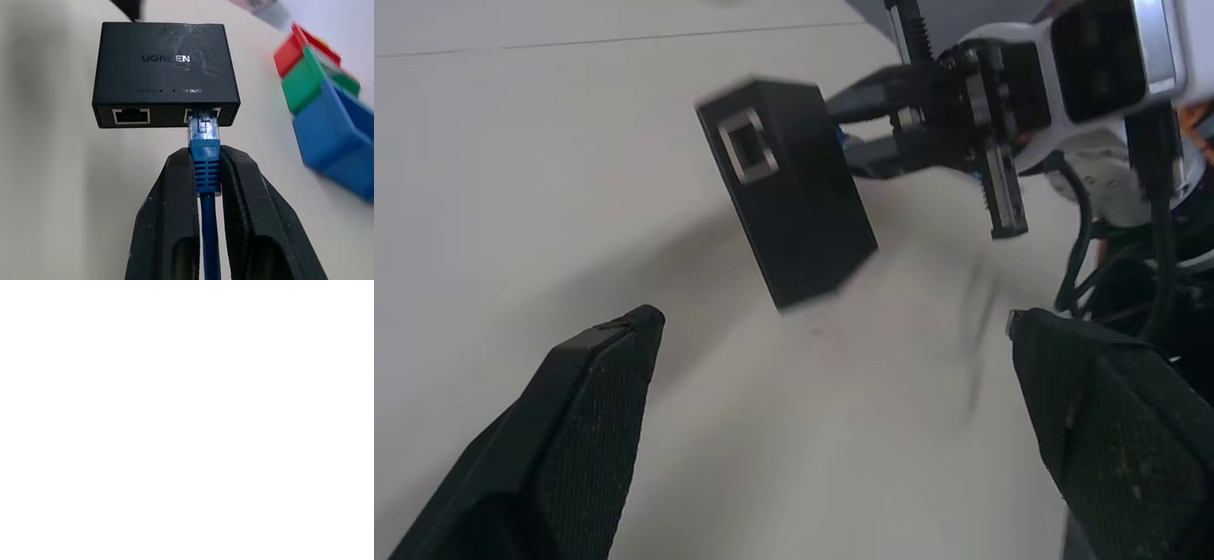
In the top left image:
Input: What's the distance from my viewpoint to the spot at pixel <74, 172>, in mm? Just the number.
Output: 179
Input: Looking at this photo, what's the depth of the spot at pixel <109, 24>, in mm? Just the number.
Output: 119
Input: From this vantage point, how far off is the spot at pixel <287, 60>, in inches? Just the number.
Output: 20.4
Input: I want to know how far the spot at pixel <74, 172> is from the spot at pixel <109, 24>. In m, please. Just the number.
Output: 0.105
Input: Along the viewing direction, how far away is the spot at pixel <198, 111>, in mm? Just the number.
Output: 106
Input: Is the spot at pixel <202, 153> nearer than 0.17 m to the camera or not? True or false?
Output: True
